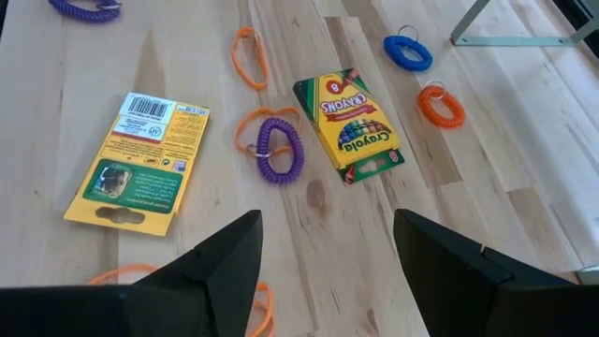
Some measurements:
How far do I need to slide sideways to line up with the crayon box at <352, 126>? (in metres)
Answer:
0.033 metres right.
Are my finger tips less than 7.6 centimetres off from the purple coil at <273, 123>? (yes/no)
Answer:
No.
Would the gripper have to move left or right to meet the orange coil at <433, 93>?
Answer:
Right.
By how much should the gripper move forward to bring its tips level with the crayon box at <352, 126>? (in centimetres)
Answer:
Approx. 18.8 centimetres.
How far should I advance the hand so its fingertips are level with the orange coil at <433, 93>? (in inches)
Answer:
Approx. 9.8 inches.
